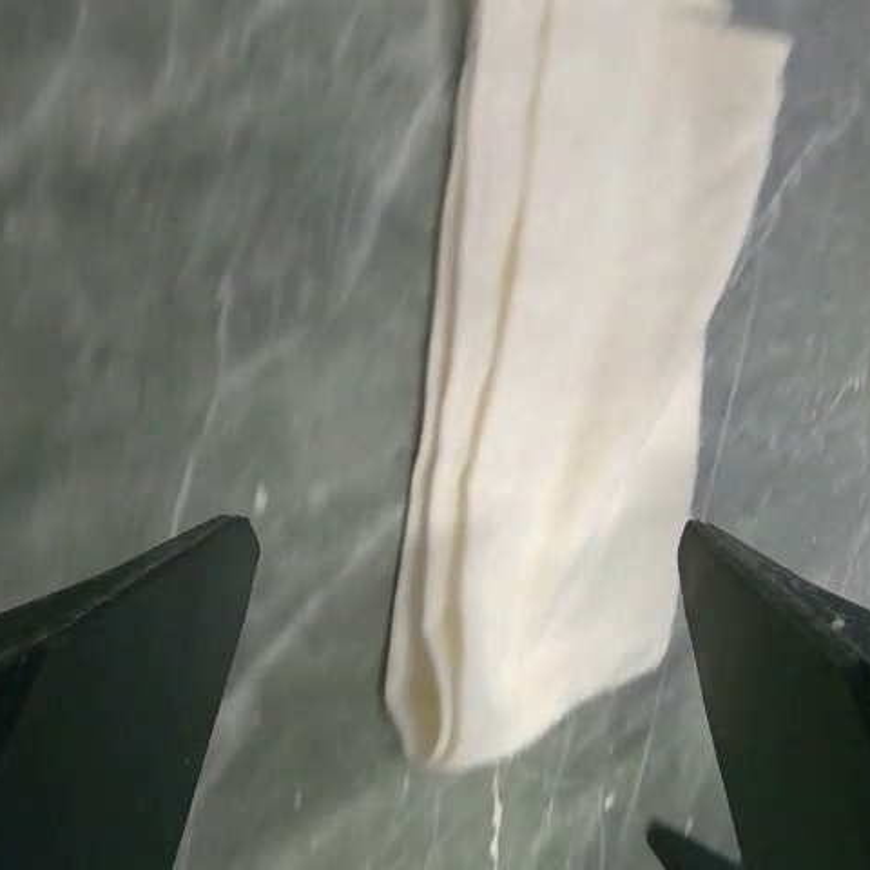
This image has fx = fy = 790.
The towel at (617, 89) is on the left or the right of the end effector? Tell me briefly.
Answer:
My answer: right.
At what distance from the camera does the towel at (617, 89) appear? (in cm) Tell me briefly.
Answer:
The towel at (617, 89) sits about 28.7 centimeters away.
